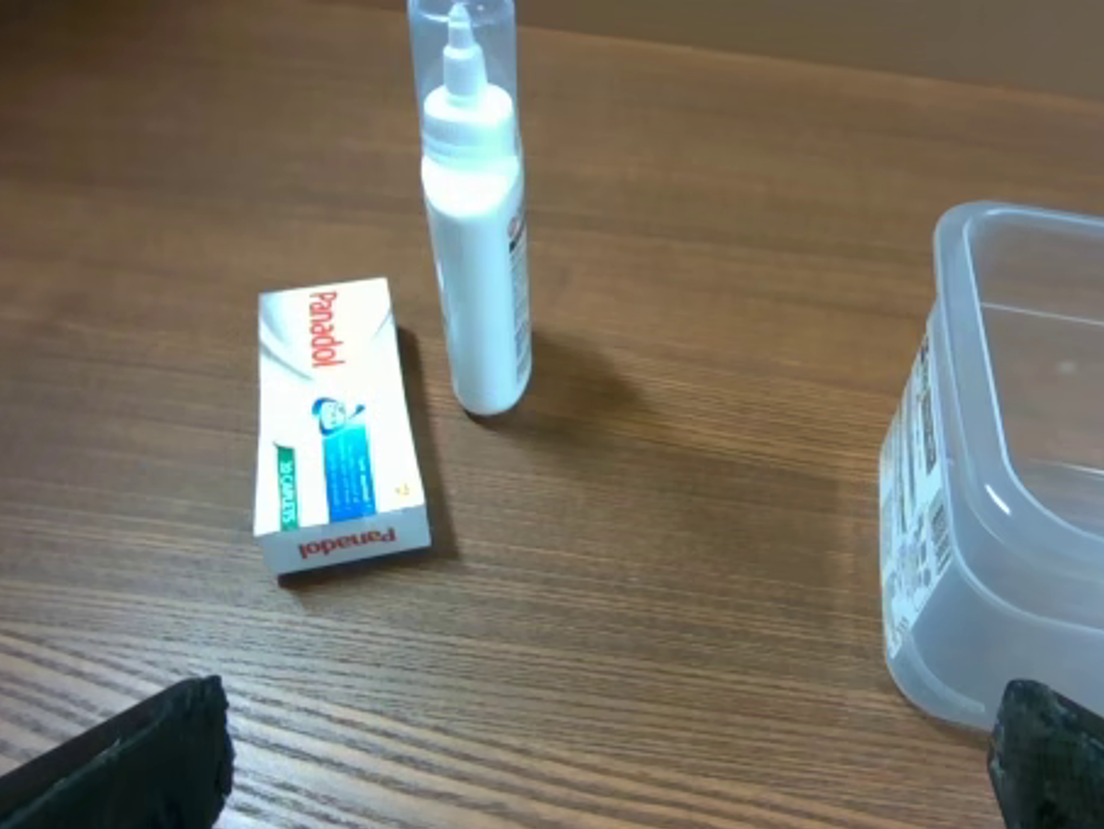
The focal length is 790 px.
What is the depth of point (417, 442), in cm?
29.2
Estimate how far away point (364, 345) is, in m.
0.288
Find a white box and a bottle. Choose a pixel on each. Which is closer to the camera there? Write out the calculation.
White box: pixel (339, 491), depth ≈ 24.5 cm
Bottle: pixel (464, 69), depth ≈ 21.9 cm
Compare the depths: 21.9 < 24.5
Closer: bottle
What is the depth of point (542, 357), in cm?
32.7
